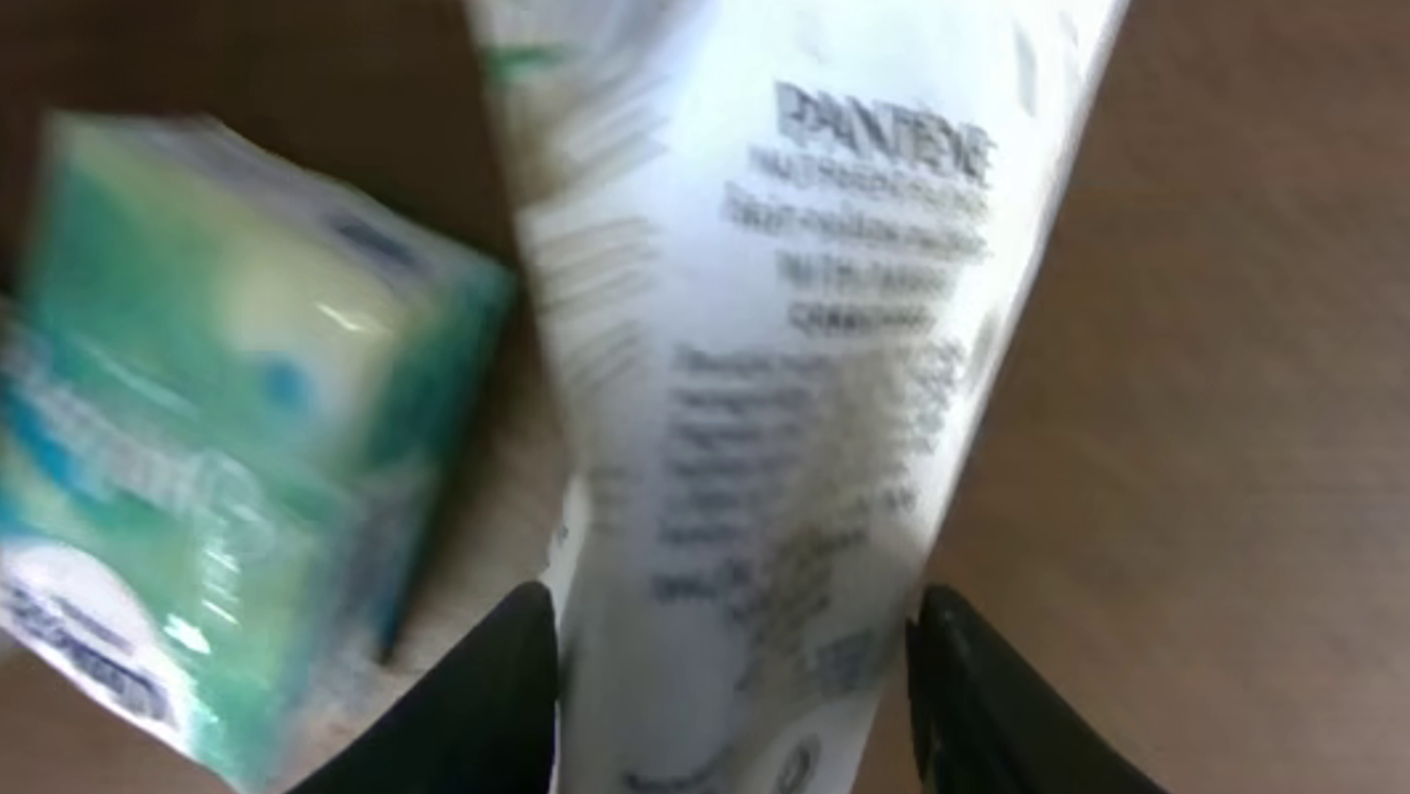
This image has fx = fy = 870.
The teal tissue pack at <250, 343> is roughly 5.6 cm across.
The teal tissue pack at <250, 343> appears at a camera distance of 9.9 cm.
